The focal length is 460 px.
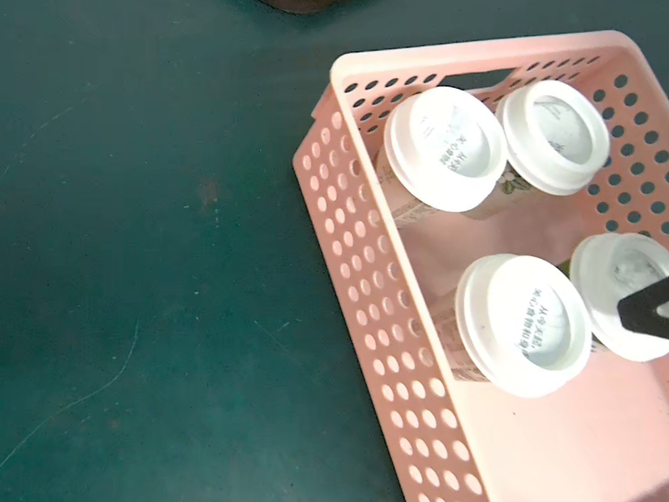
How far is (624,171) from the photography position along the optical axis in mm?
410

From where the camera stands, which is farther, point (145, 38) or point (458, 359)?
point (145, 38)

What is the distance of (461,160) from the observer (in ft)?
0.977

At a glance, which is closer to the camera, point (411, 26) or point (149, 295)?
point (149, 295)

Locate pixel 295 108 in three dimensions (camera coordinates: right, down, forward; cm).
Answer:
(-3.2, -10.0, 35.4)

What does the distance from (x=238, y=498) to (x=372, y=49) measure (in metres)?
0.337

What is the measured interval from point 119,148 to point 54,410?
0.524 feet

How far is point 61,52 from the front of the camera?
28.1 cm

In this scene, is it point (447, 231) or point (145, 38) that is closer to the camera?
point (145, 38)

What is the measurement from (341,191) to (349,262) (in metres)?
0.041

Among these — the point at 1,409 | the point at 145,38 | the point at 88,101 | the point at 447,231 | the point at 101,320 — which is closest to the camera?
the point at 1,409

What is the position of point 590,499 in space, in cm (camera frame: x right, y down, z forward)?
(16.2, 15.6, 35.5)

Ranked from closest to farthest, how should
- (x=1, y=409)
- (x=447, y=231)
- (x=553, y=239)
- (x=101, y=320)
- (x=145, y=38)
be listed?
1. (x=1, y=409)
2. (x=101, y=320)
3. (x=145, y=38)
4. (x=447, y=231)
5. (x=553, y=239)

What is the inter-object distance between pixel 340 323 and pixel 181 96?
18.4 centimetres

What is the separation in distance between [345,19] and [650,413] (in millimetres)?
363

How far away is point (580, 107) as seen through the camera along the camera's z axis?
35.1 cm

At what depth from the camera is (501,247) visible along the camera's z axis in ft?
1.291

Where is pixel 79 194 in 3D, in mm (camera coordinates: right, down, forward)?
(-157, -34, 257)

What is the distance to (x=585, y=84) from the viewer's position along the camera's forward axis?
418mm

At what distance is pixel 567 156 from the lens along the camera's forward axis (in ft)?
1.132

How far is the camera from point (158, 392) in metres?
0.244

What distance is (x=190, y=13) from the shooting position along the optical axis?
1.112ft

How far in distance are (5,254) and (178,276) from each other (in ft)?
0.339
